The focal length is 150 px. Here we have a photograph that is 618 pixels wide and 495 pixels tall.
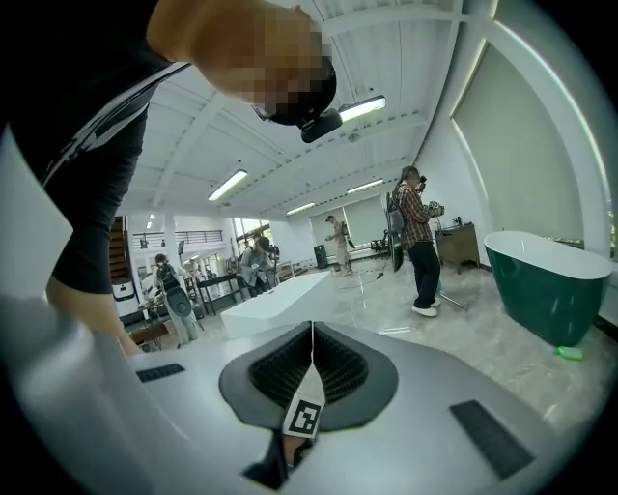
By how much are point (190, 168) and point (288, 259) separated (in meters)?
3.728

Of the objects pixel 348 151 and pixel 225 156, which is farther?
pixel 348 151

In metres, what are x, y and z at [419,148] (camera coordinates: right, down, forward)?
(2.606, -2.429, 2.657)

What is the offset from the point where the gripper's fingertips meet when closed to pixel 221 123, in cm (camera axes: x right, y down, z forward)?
(-122.1, -176.8, 134.1)

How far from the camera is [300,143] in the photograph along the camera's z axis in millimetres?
2385

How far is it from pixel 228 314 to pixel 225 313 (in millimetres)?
73

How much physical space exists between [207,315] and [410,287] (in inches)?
174.01

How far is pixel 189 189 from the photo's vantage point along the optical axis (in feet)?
8.453

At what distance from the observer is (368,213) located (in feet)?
14.929

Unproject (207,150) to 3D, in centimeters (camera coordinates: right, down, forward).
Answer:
(-169.6, -160.0, 181.8)

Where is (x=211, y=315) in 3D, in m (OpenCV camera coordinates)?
(-2.405, 1.610, 2.967)

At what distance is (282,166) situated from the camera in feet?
9.629

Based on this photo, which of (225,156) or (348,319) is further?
(225,156)

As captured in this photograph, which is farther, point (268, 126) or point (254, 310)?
point (268, 126)

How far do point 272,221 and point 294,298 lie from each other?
393.9 centimetres

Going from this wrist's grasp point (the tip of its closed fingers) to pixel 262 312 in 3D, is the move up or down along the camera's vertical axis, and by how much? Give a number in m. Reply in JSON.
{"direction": "down", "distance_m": 0.474}

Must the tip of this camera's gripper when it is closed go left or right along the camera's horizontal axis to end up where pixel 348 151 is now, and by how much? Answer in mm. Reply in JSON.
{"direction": "right", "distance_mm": 836}

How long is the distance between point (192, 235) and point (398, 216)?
540.8 centimetres

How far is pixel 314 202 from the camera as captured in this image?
15.522 feet

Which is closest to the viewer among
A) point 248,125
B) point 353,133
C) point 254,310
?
point 254,310

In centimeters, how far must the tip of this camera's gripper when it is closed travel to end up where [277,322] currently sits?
106.3

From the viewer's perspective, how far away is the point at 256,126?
172.0 centimetres

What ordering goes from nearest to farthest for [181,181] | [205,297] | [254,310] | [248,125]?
[254,310] → [248,125] → [181,181] → [205,297]

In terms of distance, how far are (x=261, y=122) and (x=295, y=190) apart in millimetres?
2838

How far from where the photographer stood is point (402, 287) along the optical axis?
7.275 feet

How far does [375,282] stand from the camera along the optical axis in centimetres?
285.2

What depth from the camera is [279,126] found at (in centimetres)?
184.6
